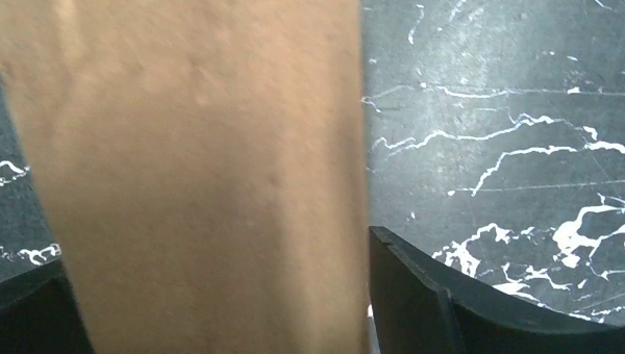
Depth of the spot at pixel <458, 172> from the viewer?
Answer: Around 18.9 centimetres
What's the camera's distance to the spot at pixel <498, 319>?
Answer: Around 7.2 centimetres
I wonder if the spot at pixel <507, 323> is further away from the camera than the spot at pixel <447, 108>. Reply YES or NO.
Answer: NO
